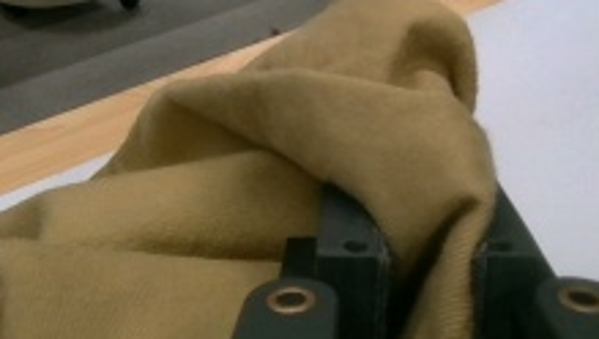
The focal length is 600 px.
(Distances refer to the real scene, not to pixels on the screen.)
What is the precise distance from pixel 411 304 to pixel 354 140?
0.027 meters

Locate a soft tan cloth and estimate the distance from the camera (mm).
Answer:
(214, 214), 127 mm

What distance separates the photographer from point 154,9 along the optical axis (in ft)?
5.915

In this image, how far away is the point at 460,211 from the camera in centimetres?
8.8

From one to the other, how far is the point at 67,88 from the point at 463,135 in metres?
1.598

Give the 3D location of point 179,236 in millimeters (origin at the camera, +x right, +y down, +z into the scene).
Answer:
(-25, 14, 129)

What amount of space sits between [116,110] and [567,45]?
0.386 metres

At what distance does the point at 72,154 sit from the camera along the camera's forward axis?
0.471m

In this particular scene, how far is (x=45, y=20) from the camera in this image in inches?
71.12

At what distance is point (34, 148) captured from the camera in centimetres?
48.1

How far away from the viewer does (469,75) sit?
12.0 cm

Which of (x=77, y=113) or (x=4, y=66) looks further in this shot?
(x=4, y=66)

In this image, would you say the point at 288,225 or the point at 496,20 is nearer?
the point at 288,225

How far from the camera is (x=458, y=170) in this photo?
0.089m

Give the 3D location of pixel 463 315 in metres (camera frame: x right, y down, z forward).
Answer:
(0.023, 0.020, 0.081)

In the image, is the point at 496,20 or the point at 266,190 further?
the point at 496,20

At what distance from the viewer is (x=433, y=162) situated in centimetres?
9.0
